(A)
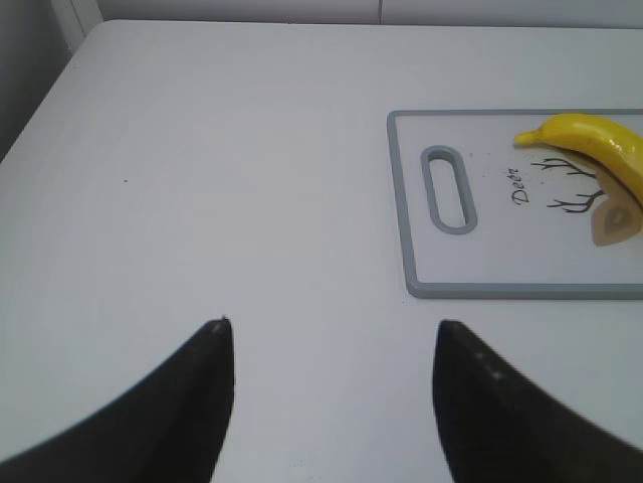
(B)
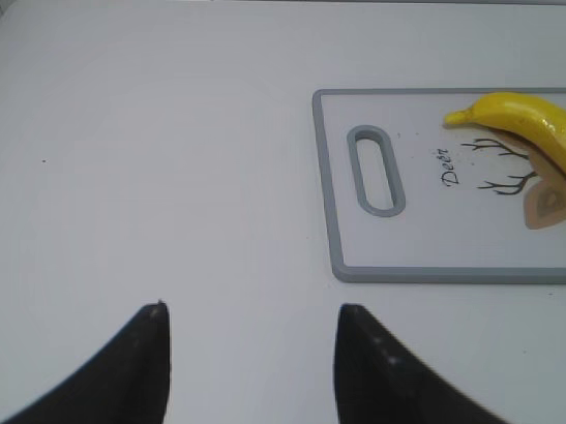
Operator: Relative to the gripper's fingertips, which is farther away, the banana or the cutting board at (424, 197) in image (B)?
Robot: banana
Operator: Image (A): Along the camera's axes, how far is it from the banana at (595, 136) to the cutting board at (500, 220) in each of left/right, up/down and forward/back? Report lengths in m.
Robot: left 0.095, then down 0.078, then back 0.027
